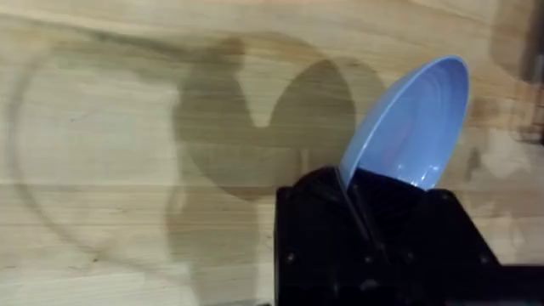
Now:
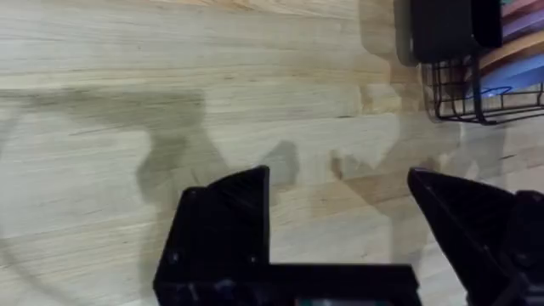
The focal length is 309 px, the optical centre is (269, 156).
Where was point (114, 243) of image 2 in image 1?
[216, 208]
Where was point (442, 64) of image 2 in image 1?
out of view
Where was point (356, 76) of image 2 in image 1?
[474, 84]
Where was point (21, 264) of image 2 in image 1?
[135, 212]
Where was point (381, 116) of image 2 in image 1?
[486, 132]
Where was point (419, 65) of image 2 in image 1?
[538, 84]
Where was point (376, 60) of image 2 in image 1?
[497, 71]
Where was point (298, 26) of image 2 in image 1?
[431, 21]
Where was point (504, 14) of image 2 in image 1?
out of view
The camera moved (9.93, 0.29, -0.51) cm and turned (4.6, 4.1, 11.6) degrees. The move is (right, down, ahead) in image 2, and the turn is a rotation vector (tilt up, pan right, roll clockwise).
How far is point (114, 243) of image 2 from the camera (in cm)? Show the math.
Same point in image 1: (216, 208)
Lens distortion: small
With the camera's turn undone = (216, 208) rotated by (-4.6, -4.1, -11.6) degrees = (206, 247)
Parallax in x = 206 - 114 = 92 px
Pixels from centre = 206 - 269 = -63 px
Depth = (focal length · move right - pixels from centre · move ahead) / parallax = (309 · 9.93 - (-63) · (-0.51)) / 92 = (3068.37 - 32.13) / 92 = 3036.24 / 92 = 33.0 cm
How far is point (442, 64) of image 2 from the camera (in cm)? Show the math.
Same point in image 1: out of view, so can't triangulate
Depth ≈ 52.4 cm
